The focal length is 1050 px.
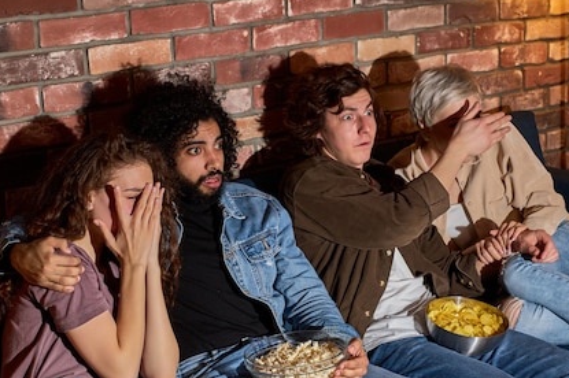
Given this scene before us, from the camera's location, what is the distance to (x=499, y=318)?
8.67ft

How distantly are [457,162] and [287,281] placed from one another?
545mm

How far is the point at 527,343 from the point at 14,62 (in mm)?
1477

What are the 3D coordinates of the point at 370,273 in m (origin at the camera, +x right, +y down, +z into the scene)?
(0.22, 0.21, 2.66)

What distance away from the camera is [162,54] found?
9.38ft

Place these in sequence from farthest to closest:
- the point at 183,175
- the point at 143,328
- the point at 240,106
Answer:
the point at 240,106 → the point at 183,175 → the point at 143,328

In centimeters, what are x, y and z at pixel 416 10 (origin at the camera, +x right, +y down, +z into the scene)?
(43, -59, 342)

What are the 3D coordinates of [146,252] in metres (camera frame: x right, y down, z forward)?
(-0.29, 0.13, 2.18)

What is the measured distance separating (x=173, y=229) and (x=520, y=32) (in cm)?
187

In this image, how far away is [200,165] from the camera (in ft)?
8.45

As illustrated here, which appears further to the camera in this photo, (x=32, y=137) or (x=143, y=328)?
(x=32, y=137)

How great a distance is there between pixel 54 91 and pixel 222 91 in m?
0.52

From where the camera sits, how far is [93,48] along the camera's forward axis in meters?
2.74

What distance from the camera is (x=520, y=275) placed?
109 inches

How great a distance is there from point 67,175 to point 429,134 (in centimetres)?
116

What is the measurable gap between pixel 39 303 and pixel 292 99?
1.01m

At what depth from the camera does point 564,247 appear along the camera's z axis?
296 centimetres

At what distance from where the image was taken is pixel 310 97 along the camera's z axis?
108 inches

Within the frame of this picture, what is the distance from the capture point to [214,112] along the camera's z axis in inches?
104

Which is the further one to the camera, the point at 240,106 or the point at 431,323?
the point at 240,106

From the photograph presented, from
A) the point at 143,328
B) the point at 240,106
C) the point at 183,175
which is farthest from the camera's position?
the point at 240,106

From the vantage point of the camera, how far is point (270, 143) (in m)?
3.17
